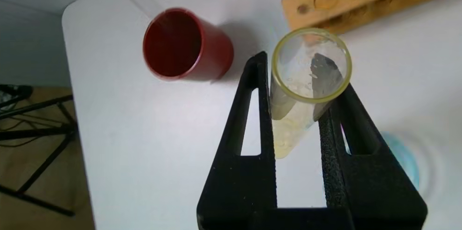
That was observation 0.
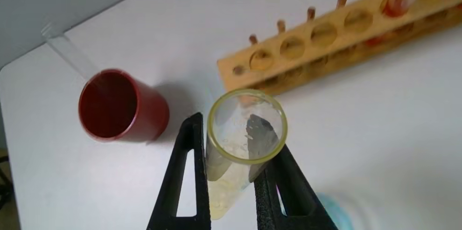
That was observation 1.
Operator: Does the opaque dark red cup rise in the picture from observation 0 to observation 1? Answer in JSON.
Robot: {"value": "no"}
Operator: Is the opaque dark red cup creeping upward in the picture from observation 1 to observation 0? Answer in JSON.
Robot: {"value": "yes"}
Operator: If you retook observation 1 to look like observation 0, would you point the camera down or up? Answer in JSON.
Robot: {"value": "down"}
